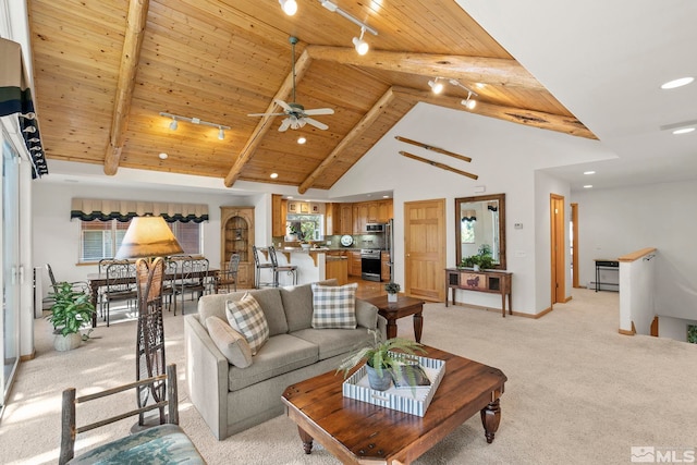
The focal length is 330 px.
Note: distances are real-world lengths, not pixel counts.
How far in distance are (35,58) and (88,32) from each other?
76cm

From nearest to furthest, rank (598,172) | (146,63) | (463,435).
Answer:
(463,435)
(146,63)
(598,172)

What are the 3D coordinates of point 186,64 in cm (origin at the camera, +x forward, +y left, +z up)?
(449, 219, 227)

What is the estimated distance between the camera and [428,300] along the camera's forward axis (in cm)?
677

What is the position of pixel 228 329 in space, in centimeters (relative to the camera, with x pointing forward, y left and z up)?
(251, 91, -73)

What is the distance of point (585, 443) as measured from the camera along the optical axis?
2.23 m

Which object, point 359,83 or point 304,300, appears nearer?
point 304,300

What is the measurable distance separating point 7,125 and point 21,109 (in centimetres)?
204

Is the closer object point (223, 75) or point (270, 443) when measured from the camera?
point (270, 443)

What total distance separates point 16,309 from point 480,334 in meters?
5.46

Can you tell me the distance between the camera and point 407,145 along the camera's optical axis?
23.0 ft

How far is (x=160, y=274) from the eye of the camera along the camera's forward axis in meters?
2.60

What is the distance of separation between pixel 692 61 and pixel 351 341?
3.13 m

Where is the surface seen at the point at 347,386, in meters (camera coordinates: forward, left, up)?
(1.95, 0.00, -0.90)

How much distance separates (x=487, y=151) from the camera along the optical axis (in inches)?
232

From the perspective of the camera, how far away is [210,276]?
6.14 m

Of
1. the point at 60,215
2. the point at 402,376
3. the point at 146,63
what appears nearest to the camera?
the point at 402,376

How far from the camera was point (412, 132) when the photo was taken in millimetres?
6840

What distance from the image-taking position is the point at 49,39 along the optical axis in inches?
147

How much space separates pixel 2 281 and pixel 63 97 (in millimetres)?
3019

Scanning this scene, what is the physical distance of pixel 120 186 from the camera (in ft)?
23.1

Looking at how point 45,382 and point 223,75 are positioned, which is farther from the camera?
point 223,75

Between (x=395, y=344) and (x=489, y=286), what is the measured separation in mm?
4177
